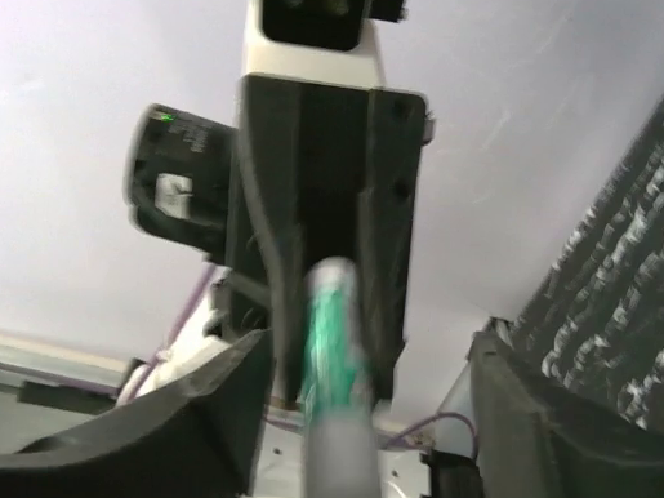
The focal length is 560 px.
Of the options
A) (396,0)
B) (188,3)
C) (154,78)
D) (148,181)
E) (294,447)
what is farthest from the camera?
(154,78)

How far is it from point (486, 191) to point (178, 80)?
39.4cm

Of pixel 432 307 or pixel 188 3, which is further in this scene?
pixel 432 307

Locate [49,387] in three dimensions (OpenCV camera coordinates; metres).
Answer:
(-0.445, 0.222, 0.935)

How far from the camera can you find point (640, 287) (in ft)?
1.744

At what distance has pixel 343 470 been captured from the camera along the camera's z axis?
0.422 ft

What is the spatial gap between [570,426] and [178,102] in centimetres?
67.0

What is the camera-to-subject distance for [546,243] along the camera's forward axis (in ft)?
2.409

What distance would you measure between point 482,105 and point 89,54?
446 millimetres

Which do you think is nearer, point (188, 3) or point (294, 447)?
point (294, 447)

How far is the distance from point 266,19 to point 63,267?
696 millimetres

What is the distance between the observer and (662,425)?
450 millimetres

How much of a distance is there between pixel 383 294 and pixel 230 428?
0.080m

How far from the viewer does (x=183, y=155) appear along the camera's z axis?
0.958 ft

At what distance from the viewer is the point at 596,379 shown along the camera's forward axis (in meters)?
0.557

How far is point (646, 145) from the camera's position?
593mm

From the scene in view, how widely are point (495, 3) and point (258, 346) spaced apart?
58.1 cm

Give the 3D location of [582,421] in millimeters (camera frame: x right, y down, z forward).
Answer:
(37, 25, 78)

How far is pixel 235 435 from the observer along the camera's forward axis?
11.1 cm

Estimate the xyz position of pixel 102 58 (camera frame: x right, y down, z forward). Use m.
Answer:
(-0.251, -0.209, 0.661)

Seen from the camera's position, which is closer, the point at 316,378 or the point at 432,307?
the point at 316,378

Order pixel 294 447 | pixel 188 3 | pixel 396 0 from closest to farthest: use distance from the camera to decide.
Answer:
pixel 396 0 → pixel 294 447 → pixel 188 3

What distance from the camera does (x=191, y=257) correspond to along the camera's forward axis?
79.7cm
